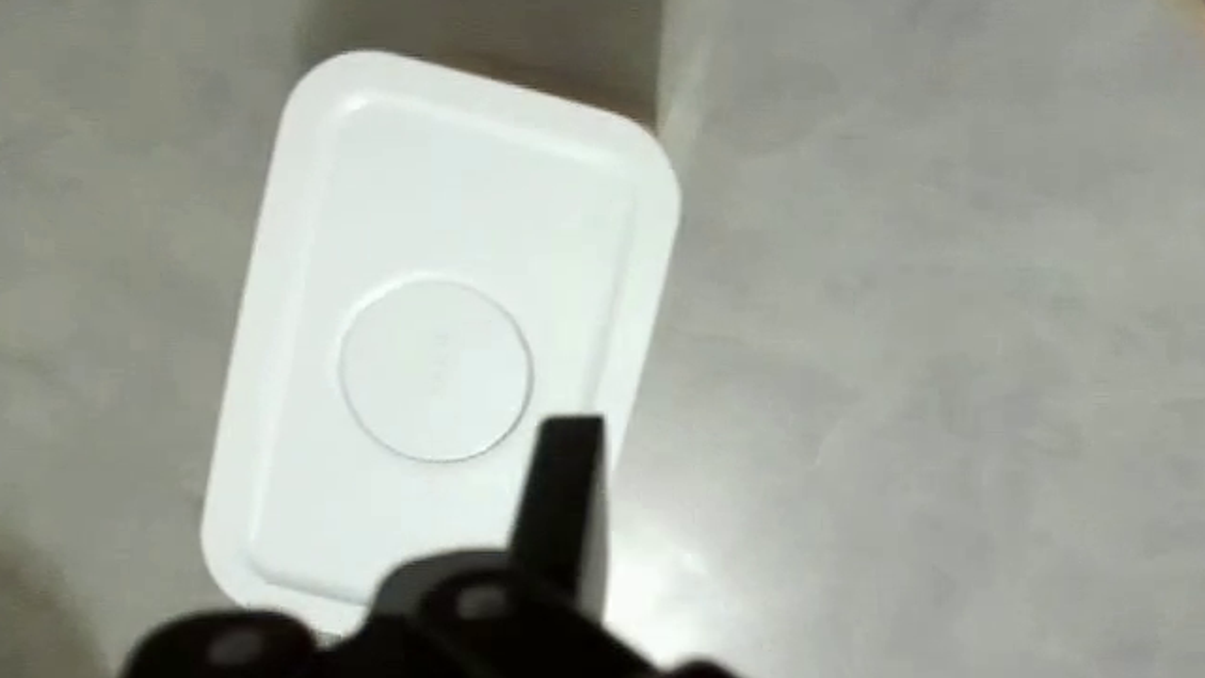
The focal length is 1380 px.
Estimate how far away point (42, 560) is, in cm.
54.8
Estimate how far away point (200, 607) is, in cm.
55.4
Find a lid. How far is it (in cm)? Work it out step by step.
Position in the image: (441, 332)
Opposite edges: (237, 314), (627, 407)
Size in the image = √((627 − 237)² + (407 − 314)²) = 401 px
Physical size ≈ 10.5 cm
Distance = focal length × physical size ÷ size in the image = 1380 × 10.5 ÷ 401 = 36.1 cm
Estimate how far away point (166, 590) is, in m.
0.552
